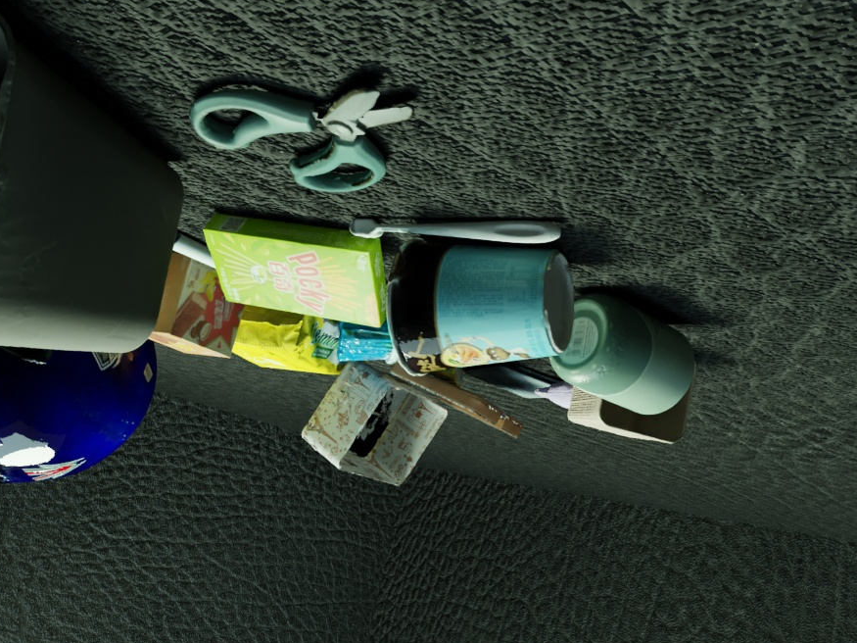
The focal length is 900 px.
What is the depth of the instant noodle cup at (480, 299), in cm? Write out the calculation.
Edge pixels: (386, 306), (573, 306)
True span across the line of sight ≈ 14.3 cm
Apparent span = 573 − 386 = 187 px
Depth = focal length × true span ÷ apparent span = 900 × 14.3 ÷ 187 = 68.8 cm
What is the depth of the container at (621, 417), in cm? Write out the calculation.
Edge pixels: (567, 417), (689, 409)
True span across the line of sight ≈ 12.4 cm
Apparent span = √((689 − 567)² + (417 − 409)²) = 122 px
Depth = focal length × true span ÷ apparent span = 900 × 12.4 ÷ 122 = 91.5 cm
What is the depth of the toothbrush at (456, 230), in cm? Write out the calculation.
Edge pixels: (349, 229), (561, 233)
True span across the line of sight ≈ 15.7 cm
Apparent span = √((561 − 349)² + (233 − 229)²) = 212 px
Depth = focal length × true span ÷ apparent span = 900 × 15.7 ÷ 212 = 66.7 cm
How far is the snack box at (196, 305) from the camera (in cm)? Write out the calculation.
Edge pixels: (210, 267), (188, 354)
True span across the line of sight ≈ 9.9 cm
Apparent span = √((210 − 188)² + (354 − 267)²) = 90 px
Depth = focal length × true span ÷ apparent span = 900 × 9.9 ÷ 90 = 99.0 cm
